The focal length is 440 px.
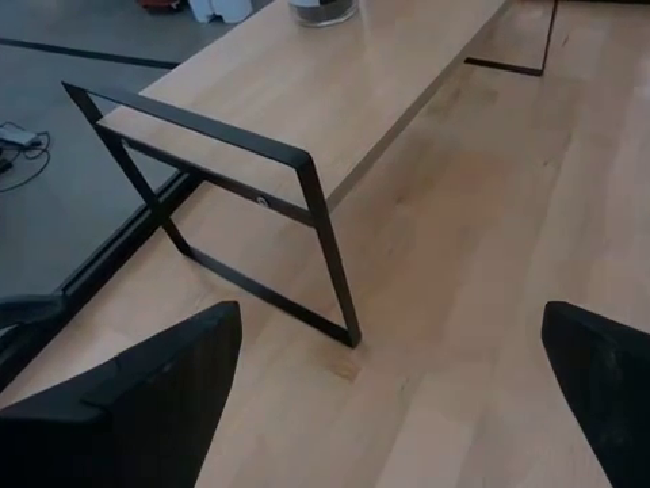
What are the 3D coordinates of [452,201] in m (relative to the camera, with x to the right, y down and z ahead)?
(0.119, -0.040, 0.400)

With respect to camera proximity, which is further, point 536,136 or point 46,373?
point 536,136

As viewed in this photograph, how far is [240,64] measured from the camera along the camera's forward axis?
0.34 meters

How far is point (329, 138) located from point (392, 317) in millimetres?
152

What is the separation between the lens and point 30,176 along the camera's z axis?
6.511 feet

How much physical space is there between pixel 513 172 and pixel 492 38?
0.26m

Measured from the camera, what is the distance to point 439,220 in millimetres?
389

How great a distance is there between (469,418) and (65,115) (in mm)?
2556

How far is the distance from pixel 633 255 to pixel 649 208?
0.06m

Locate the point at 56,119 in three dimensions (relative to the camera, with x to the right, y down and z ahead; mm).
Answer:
(-1334, -617, 2271)

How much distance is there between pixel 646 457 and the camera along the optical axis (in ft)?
0.23

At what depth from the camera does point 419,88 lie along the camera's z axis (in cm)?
27.1

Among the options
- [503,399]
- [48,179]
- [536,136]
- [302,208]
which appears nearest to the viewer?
[302,208]

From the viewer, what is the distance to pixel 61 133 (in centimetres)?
217.5

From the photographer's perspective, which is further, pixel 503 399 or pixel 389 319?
pixel 389 319

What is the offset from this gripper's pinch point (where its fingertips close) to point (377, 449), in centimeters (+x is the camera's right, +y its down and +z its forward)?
(1.6, 11.2, 17.1)

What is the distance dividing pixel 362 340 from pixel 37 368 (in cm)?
27.2

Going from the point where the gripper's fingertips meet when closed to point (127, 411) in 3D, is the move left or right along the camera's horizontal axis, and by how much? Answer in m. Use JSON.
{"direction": "left", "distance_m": 0.046}

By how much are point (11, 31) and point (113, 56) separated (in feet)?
3.81

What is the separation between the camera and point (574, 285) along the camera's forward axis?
1.054 ft

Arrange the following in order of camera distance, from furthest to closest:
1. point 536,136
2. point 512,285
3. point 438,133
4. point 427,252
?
1. point 438,133
2. point 536,136
3. point 427,252
4. point 512,285

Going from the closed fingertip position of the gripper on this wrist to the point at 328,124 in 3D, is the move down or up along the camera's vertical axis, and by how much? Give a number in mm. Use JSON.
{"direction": "up", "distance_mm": 92}

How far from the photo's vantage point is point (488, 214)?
38.2 cm

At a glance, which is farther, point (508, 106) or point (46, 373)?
point (508, 106)

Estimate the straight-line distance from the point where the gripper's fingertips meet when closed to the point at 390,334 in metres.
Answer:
0.23

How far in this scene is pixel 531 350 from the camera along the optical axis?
0.30 m

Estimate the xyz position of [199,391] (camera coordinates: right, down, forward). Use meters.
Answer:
(-0.024, 0.028, 0.086)
